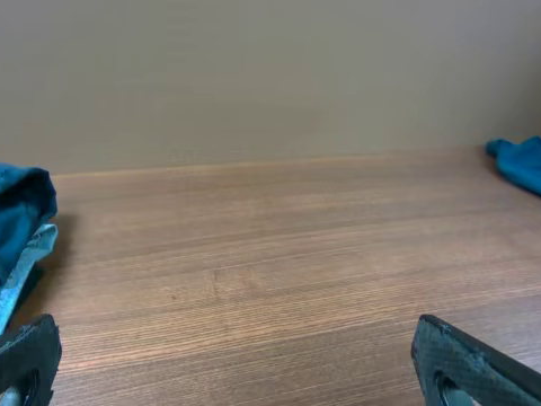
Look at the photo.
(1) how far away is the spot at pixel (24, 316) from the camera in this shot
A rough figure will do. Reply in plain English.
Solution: 31 cm.
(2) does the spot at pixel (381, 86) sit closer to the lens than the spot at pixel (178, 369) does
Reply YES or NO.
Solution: NO
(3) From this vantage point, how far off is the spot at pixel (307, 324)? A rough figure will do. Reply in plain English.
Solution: Estimated at 33 cm.
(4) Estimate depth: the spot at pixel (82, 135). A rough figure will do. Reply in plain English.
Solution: 54 cm from the camera.
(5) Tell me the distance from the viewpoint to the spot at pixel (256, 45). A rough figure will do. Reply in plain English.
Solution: It's about 55 cm away.
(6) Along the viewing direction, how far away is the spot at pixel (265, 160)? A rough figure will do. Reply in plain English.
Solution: Roughly 66 cm.
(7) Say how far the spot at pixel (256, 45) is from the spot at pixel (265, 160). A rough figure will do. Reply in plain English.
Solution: That's roughly 19 cm.
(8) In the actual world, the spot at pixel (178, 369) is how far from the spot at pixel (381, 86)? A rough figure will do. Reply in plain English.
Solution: It comes to 57 cm.
